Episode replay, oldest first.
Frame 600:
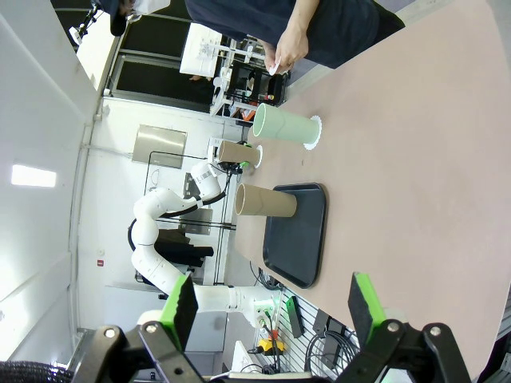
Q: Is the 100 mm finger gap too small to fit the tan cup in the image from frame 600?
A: No.
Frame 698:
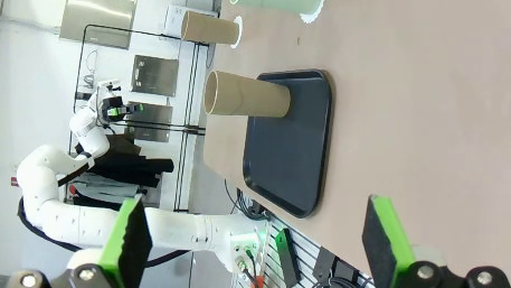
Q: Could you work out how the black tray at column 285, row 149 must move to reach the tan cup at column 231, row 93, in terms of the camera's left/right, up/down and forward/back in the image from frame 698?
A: Left by 108 mm / up by 111 mm / back by 47 mm.
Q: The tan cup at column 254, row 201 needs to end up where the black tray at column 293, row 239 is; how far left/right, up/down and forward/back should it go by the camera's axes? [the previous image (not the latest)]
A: Right by 109 mm / down by 107 mm / forward by 47 mm.
